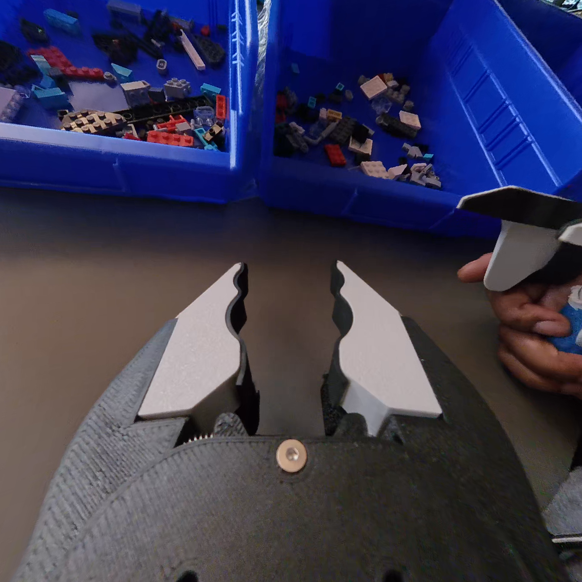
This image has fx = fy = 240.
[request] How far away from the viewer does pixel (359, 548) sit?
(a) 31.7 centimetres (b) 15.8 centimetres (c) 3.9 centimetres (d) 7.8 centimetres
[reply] c
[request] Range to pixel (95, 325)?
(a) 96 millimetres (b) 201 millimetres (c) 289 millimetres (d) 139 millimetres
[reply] d
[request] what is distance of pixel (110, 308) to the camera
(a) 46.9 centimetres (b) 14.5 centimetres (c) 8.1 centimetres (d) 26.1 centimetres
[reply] b
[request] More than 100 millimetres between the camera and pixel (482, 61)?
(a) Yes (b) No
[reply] a
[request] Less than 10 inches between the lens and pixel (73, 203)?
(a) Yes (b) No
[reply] a
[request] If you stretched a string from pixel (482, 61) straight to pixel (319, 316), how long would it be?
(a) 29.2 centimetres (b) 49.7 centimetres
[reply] a
